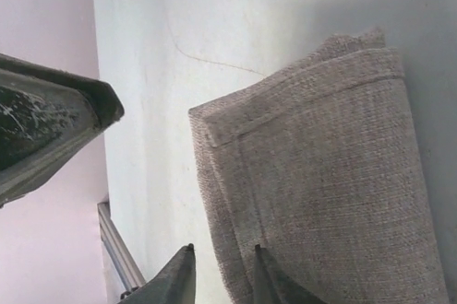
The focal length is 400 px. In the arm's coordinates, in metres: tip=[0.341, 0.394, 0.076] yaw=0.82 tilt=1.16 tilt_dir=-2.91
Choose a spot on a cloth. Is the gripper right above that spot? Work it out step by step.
Cloth: at (309, 169)
Spot straight below the gripper: (228, 253)
Error right in the image ≈ 0.016 m
Error up in the image ≈ 0.034 m
Image right, in the arm's axes = (cos(yaw), sin(yaw)) = (cos(0.82), sin(0.82)) = (0.682, 0.731)
Image up, in the arm's axes = (-sin(yaw), cos(yaw)) = (-0.731, 0.682)
Move = error right × image right + error up × image up = 0.016 × (0.682, 0.731) + 0.034 × (-0.731, 0.682) = (-0.014, 0.035) m
Target = tip + move = (0.341, 0.394) + (-0.014, 0.035) = (0.327, 0.429) m
Distance to move = √((-0.014)² + 0.035²) = 0.038 m
Lined up (within 0.02 m)? 0.038 ≥ 0.02, so no
